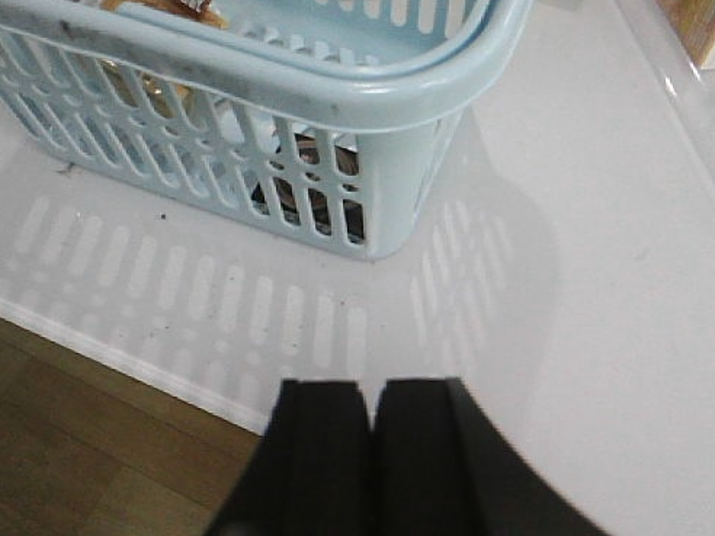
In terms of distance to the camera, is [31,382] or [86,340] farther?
[31,382]

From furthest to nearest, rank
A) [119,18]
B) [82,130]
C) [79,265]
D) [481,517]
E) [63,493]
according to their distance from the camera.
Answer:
[63,493] → [79,265] → [82,130] → [119,18] → [481,517]

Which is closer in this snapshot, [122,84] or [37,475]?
[122,84]

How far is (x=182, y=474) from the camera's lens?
3.776ft

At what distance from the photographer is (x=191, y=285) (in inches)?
16.57

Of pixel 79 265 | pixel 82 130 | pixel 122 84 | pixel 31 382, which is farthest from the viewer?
pixel 31 382

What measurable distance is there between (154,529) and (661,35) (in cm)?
98.3

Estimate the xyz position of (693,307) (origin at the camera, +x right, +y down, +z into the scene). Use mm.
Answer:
(190, 22, 409)

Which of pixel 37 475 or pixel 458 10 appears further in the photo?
pixel 37 475

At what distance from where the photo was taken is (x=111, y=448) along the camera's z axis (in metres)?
1.17

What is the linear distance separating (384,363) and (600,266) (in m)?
0.14

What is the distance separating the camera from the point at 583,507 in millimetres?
360

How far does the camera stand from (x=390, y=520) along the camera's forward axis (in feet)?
0.28

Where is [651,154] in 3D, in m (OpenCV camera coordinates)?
(0.189, -0.073, 0.460)

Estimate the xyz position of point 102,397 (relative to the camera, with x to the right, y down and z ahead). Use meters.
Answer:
(-0.424, 0.215, 1.208)

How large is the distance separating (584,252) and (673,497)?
0.462ft

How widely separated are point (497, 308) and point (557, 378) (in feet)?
0.16

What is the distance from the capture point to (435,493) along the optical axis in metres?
0.09

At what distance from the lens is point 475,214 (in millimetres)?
441

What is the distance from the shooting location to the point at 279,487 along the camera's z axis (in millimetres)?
89

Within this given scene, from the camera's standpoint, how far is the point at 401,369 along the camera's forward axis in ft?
1.29

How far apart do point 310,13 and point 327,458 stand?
45.5cm

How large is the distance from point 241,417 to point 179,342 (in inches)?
2.28
